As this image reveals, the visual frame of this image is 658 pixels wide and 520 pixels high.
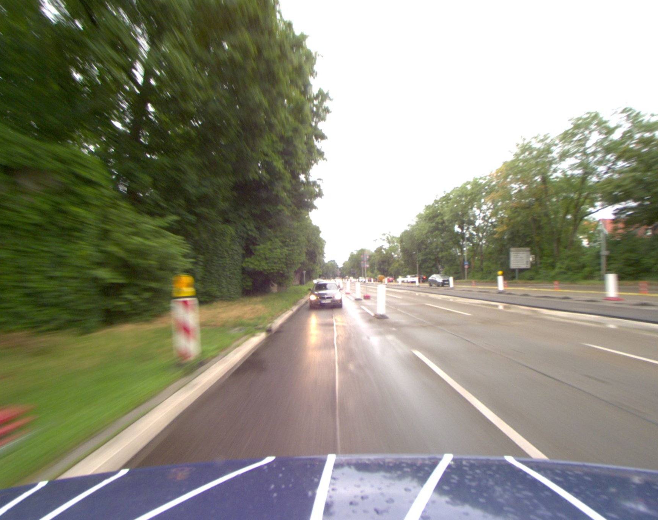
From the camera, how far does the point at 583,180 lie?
40117 millimetres

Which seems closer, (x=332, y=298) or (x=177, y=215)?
(x=177, y=215)

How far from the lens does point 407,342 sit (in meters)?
8.27

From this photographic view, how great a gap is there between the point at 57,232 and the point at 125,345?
3.23 metres

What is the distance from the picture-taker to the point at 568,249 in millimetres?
39741

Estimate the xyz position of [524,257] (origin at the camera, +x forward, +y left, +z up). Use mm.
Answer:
(43782, -24886, 188)

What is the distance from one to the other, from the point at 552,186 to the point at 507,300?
96.7 feet

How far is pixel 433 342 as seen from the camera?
27.3 feet

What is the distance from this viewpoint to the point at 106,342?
806 centimetres

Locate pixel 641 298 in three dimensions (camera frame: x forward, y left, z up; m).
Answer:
(16.78, -15.43, -1.94)

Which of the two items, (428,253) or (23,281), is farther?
(428,253)

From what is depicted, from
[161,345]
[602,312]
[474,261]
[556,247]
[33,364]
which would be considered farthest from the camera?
[474,261]

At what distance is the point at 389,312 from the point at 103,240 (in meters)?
11.1

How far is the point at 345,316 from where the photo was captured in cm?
1428

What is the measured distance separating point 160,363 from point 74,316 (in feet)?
11.7

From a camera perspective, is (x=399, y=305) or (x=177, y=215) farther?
(x=399, y=305)

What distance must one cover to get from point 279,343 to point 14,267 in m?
6.31

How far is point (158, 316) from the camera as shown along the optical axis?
1121 centimetres

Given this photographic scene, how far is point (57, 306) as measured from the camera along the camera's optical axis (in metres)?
8.27

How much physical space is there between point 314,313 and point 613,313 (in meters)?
11.6

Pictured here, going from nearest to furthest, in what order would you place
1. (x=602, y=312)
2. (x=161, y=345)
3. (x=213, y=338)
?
(x=161, y=345) → (x=213, y=338) → (x=602, y=312)

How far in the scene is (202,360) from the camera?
639cm

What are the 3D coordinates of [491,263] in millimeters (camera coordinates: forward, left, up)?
(54902, -26025, -722)
